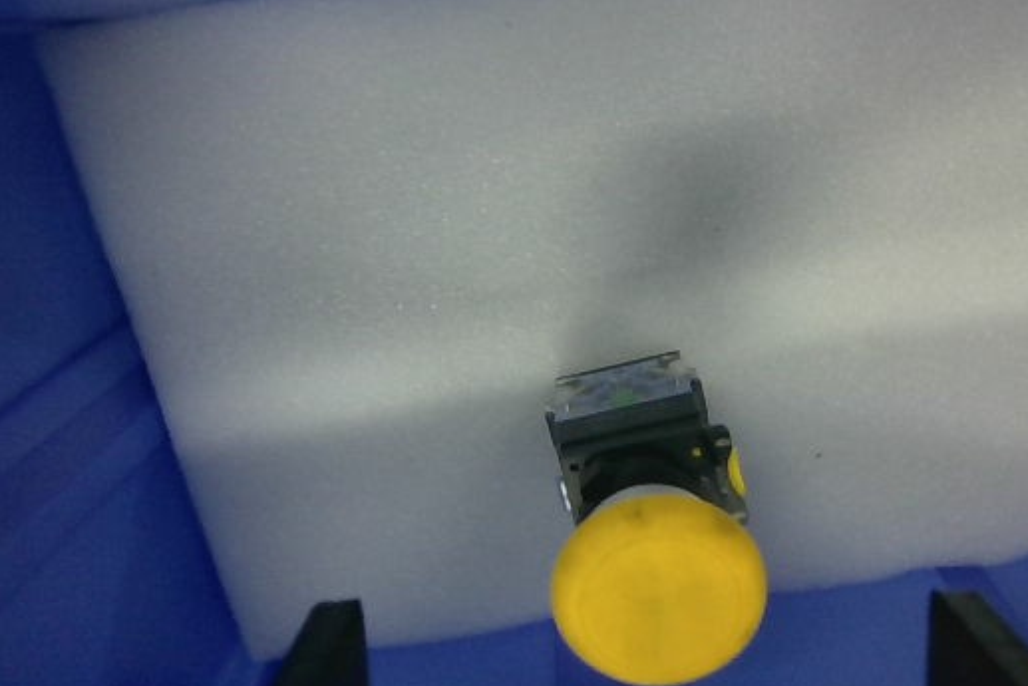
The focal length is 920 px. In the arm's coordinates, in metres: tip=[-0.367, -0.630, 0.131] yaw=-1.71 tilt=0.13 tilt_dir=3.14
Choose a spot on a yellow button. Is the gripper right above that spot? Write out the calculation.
Yellow button: at (659, 581)
Going straight down, the gripper lands at: (633, 566)
Offset right in the picture ≈ 0.005 m
Offset up in the picture ≈ -0.003 m
Picture right, in the arm's axes = (cos(yaw), sin(yaw)) = (cos(-1.71), sin(-1.71)) = (-0.139, -0.990)
Picture up, in the arm's axes = (-sin(yaw), cos(yaw)) = (0.990, -0.139)
Move = offset right × picture right + offset up × picture up = 0.005 × (-0.139, -0.990) + (-0.003) × (0.990, -0.139) = (-0.004, -0.005) m
New position = tip + move = (-0.367, -0.630) + (-0.004, -0.005) = (-0.371, -0.635) m
Length of the move = √((-0.004)² + (-0.005)²) = 0.006 m
Lined up (within 0.02 m)? 0.006 < 0.02, so yes
